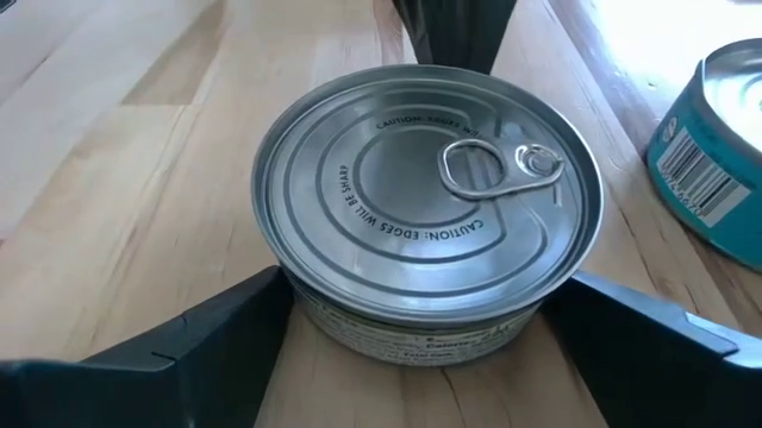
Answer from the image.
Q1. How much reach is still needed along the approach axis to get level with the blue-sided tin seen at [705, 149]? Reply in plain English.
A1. In the gripper's forward direction, the gap from the tips to the blue-sided tin seen at [705, 149] measures 0.6in.

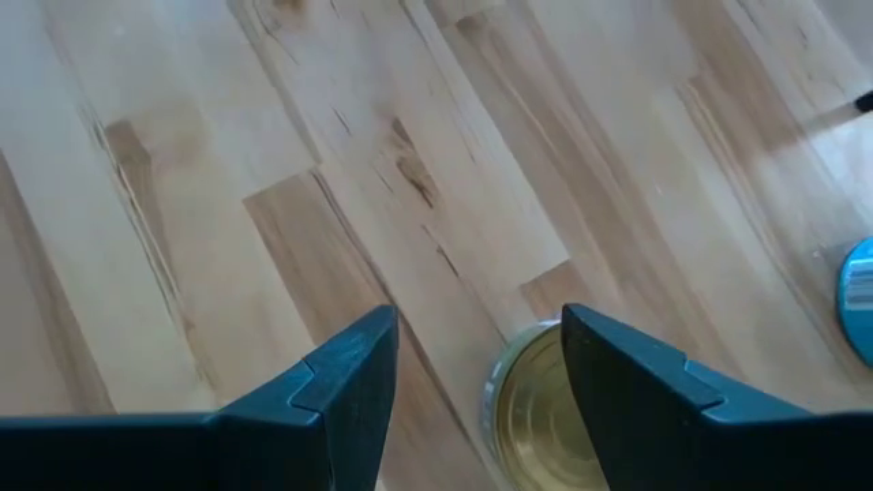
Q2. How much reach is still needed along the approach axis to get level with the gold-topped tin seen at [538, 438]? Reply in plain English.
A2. In the gripper's forward direction, the gap from the tips to the gold-topped tin seen at [538, 438] measures 1.7in.

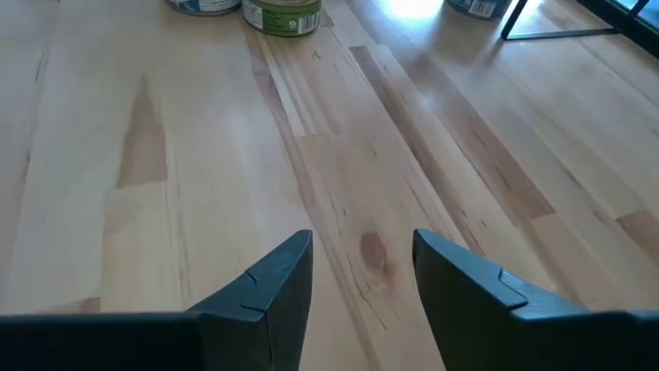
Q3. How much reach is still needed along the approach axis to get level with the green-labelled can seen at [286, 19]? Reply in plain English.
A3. In the gripper's forward direction, the gap from the tips to the green-labelled can seen at [286, 19] measures 10.5in.

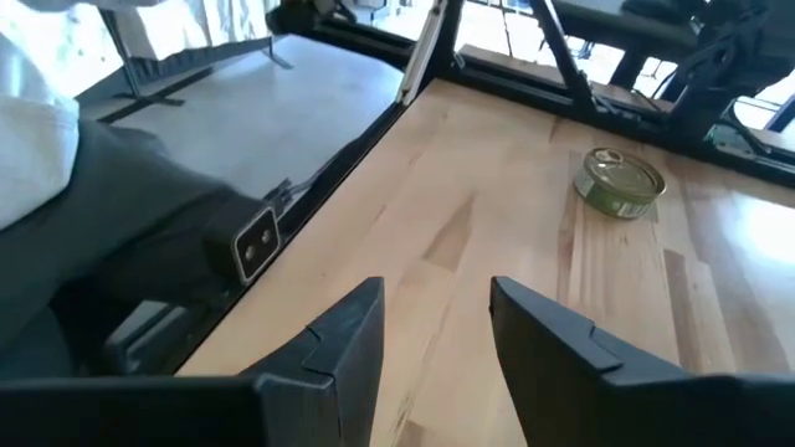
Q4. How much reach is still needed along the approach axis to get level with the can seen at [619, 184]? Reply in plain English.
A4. In the gripper's forward direction, the gap from the tips to the can seen at [619, 184] measures 11.9in.

